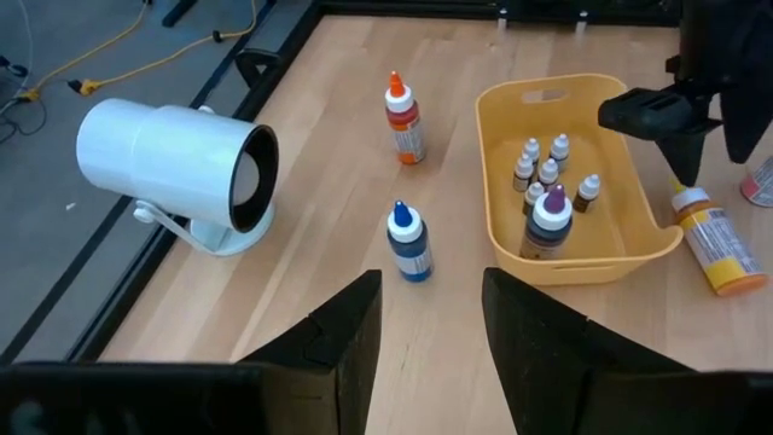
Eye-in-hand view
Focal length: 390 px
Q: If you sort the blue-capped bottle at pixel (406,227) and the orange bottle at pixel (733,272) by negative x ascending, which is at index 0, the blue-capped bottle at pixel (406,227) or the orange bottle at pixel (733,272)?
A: the orange bottle
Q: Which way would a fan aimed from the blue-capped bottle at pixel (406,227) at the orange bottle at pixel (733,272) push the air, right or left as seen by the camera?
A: right
